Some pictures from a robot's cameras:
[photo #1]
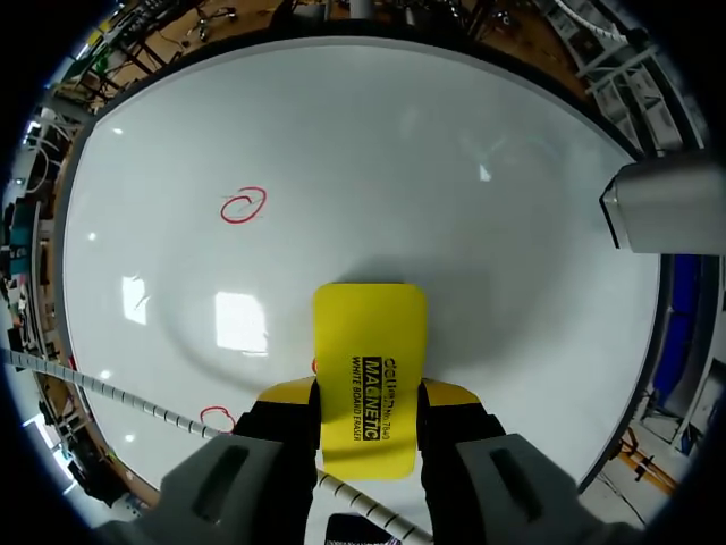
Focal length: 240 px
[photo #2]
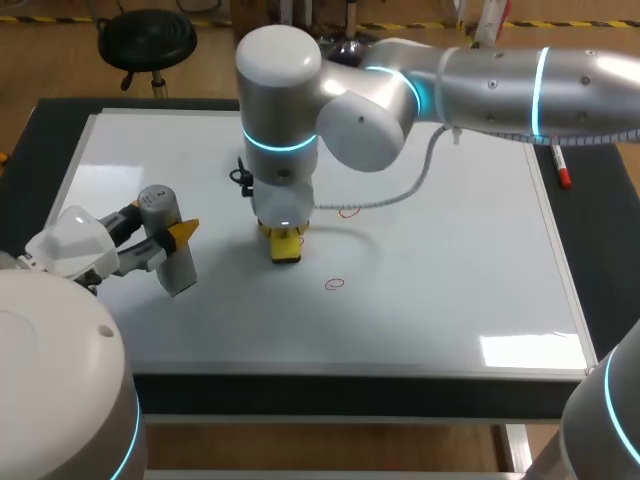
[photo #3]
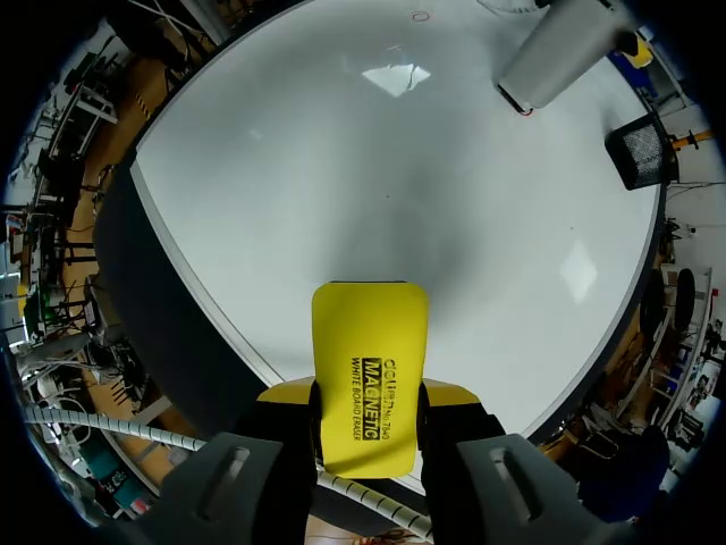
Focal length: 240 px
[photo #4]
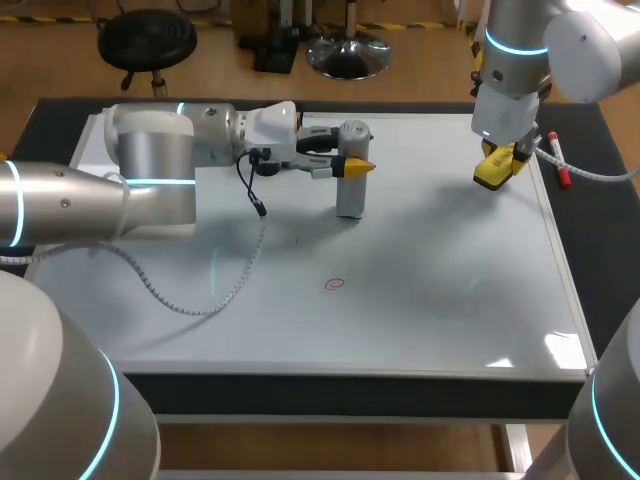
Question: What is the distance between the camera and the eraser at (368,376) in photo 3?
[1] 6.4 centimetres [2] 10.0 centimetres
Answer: [2] 10.0 centimetres

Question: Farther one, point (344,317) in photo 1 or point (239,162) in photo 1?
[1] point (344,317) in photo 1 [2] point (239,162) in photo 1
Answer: [2] point (239,162) in photo 1

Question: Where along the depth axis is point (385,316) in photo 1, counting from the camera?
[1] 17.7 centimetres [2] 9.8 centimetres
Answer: [2] 9.8 centimetres

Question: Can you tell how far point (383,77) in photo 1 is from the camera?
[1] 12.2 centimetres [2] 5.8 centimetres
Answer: [1] 12.2 centimetres

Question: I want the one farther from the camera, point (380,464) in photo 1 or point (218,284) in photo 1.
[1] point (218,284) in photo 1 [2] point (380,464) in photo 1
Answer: [1] point (218,284) in photo 1

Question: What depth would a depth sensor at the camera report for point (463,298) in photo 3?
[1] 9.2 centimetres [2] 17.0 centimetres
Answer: [2] 17.0 centimetres

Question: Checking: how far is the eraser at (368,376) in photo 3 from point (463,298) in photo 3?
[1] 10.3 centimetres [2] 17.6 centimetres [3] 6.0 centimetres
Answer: [1] 10.3 centimetres

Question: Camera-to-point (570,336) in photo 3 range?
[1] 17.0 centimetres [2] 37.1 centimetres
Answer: [1] 17.0 centimetres

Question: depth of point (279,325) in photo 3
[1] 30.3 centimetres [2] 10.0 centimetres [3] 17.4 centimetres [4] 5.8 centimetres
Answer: [3] 17.4 centimetres

